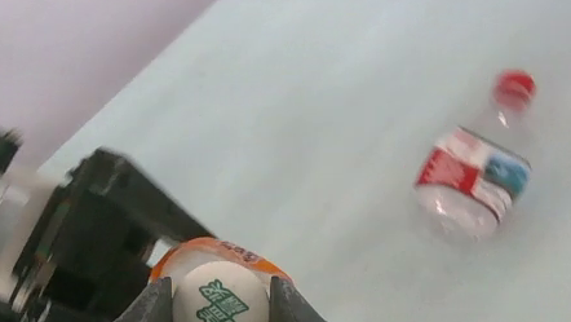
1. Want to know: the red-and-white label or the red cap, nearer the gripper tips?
The red-and-white label.
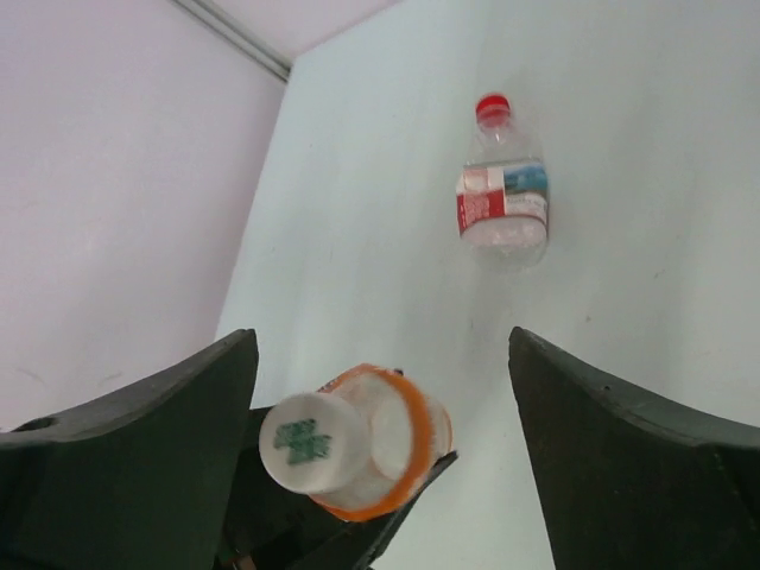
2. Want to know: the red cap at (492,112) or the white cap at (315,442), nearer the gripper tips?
The white cap.
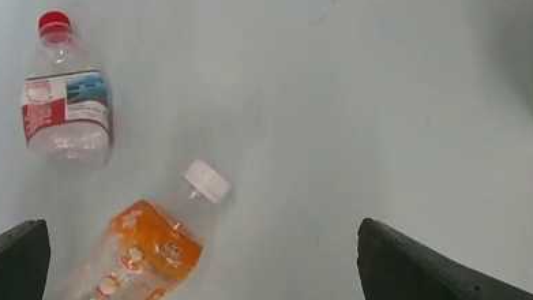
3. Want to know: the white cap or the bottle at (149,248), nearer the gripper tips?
The bottle.
